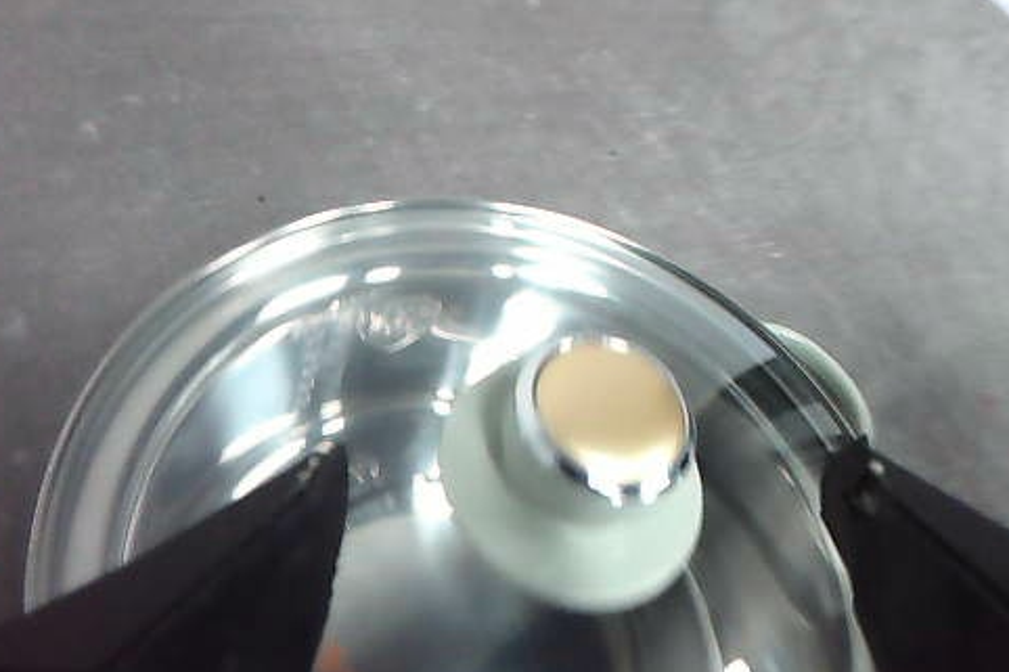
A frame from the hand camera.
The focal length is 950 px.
### Imagine looking back at the camera from the far side of the scene. Would the green knob be on your right or left compared to the lid?
Left

### Hooking the lid and towing it leftward across the picture would take it which way, away from the centre or toward the centre?
Away from the centre

